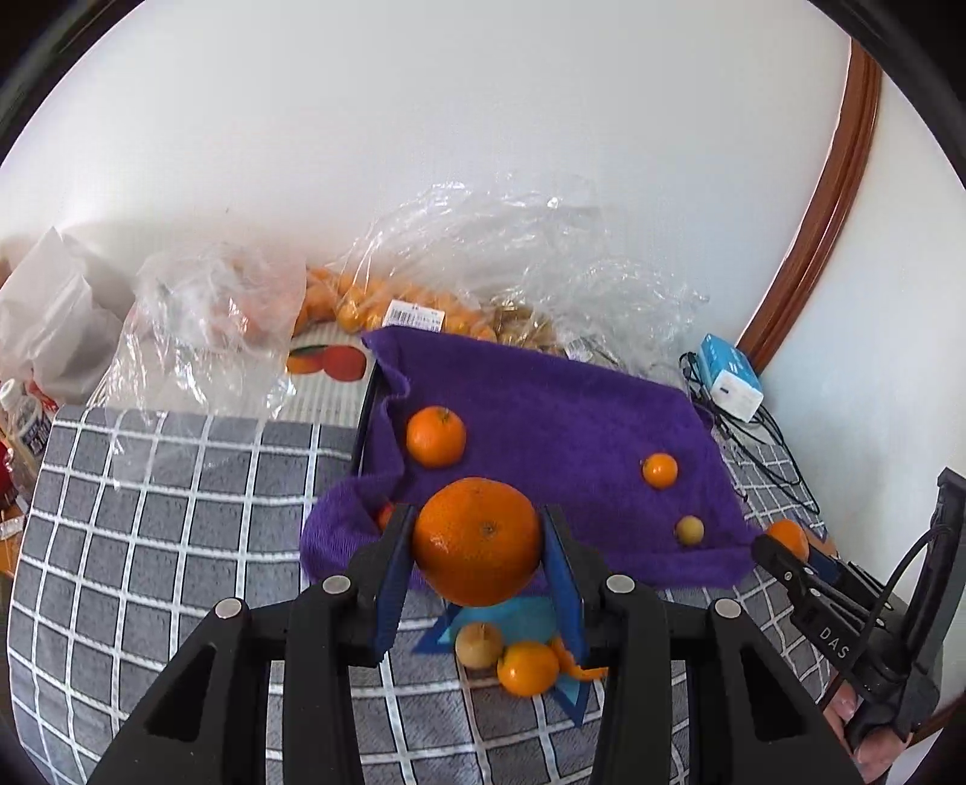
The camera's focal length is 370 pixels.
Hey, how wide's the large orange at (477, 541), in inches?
My estimate is 1.5 inches.
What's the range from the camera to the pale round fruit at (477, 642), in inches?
Maybe 6.7 inches.
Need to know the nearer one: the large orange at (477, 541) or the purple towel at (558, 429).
The closer one is the large orange.
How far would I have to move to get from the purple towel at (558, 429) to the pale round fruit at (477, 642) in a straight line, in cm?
Straight line: 20.4 centimeters.
